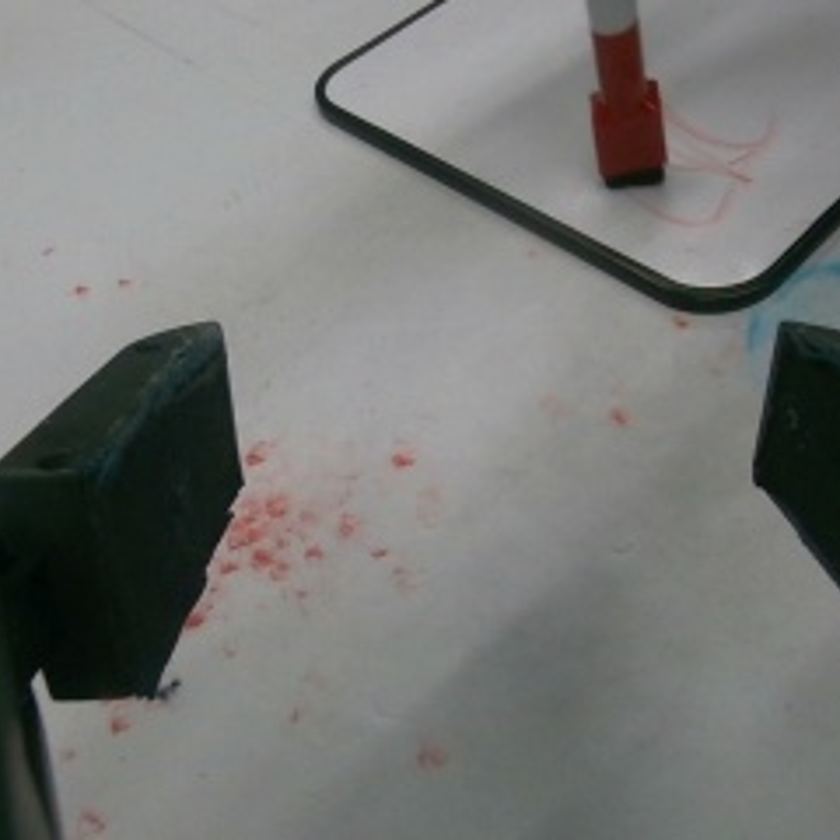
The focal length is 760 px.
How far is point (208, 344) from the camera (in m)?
0.103
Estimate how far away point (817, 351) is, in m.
0.095
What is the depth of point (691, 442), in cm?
15.2
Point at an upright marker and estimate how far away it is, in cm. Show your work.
Position in the image: (624, 96)
Edges: (593, 95), (655, 89)
Apparent span = √((655 - 593)² + (95 - 89)²) = 62 px
True span ≈ 1.5 cm
Distance = focal length · true span / apparent span = 760 · 1.5 / 62 = 18.4 cm
